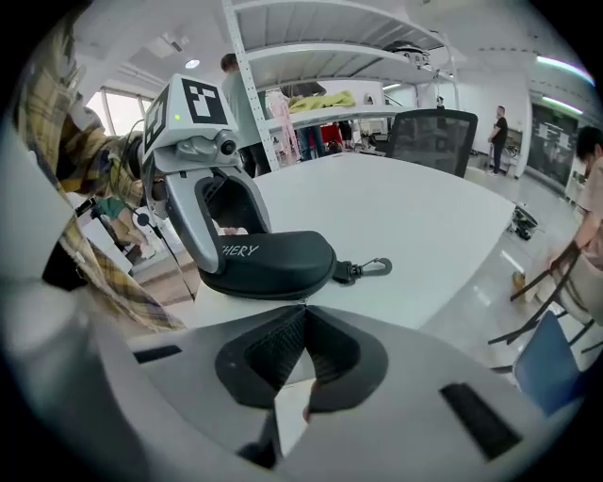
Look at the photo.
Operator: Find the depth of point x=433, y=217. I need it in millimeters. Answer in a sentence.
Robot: In camera coordinates, point x=433, y=217 has a depth of 181 mm.
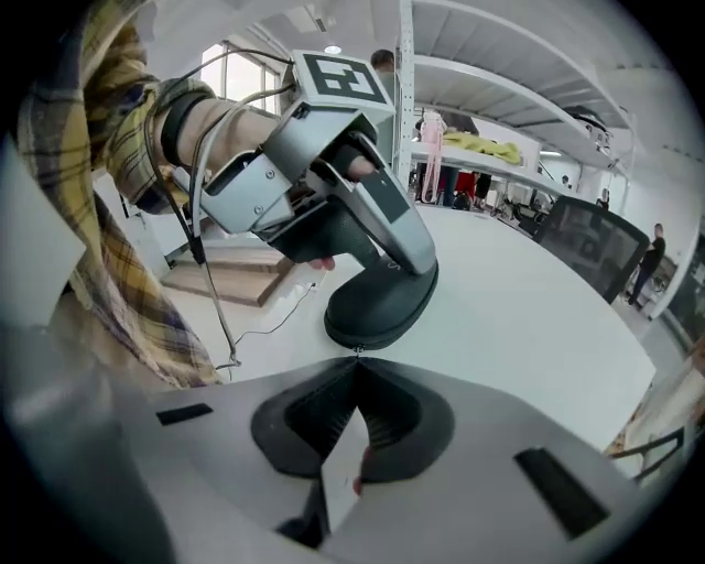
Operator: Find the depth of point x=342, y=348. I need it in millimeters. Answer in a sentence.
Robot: In camera coordinates, point x=342, y=348 has a depth of 148 mm.
